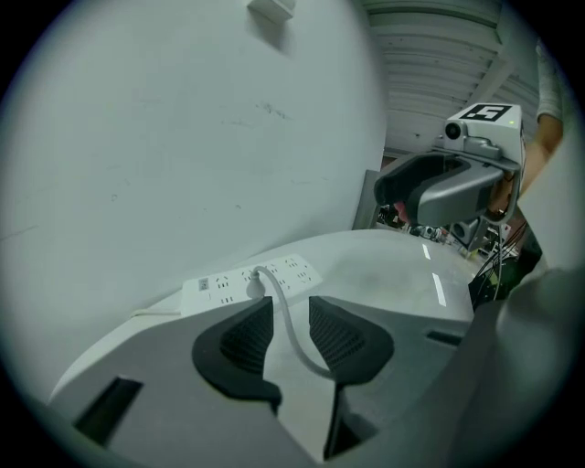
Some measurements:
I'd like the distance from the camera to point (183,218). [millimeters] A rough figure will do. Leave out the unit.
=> 178
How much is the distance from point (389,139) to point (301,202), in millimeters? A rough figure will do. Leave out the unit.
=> 5336
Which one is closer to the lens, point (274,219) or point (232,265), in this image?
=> point (232,265)
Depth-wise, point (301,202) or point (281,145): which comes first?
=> point (281,145)
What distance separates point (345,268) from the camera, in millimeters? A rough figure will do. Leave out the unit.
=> 310
